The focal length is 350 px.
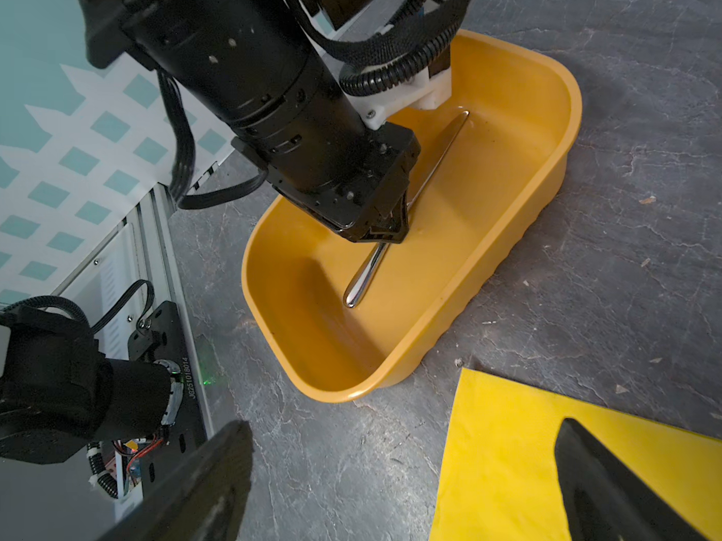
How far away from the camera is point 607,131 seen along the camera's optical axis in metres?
0.22

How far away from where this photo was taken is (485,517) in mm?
202

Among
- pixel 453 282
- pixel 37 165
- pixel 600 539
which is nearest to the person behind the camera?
pixel 600 539

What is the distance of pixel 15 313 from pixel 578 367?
0.39 m

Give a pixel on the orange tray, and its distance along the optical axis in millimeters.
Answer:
(477, 177), 266 millimeters

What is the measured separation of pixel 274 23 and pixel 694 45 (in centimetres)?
28.1

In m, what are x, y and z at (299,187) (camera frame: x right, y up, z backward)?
(-0.034, 0.044, -0.200)

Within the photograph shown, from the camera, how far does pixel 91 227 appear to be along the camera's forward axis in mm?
555

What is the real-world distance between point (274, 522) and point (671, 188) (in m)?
0.35

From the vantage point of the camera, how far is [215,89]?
0.14 metres

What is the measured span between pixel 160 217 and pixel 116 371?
0.24 meters

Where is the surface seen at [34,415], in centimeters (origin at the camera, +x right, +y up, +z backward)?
(-21.3, -8.9, -26.4)

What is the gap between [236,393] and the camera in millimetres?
338

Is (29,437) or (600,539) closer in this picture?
(600,539)

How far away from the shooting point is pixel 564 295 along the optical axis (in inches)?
8.32

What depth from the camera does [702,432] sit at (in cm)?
16.1

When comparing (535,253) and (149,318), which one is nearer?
(535,253)

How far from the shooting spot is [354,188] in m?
0.20

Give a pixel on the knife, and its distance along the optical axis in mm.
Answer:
(366, 277), 293 mm
